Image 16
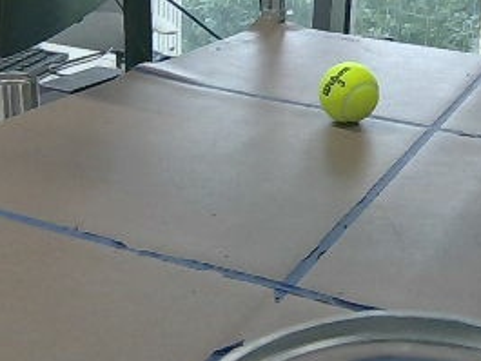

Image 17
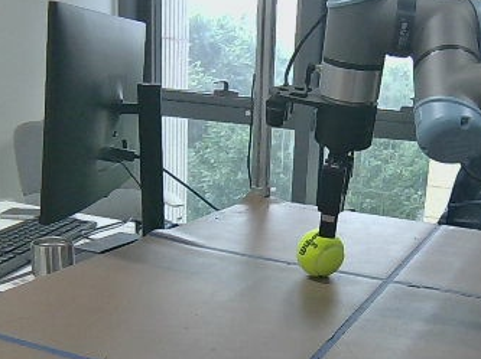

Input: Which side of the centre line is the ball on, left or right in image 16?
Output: Right.
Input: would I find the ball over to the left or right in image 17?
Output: Right.
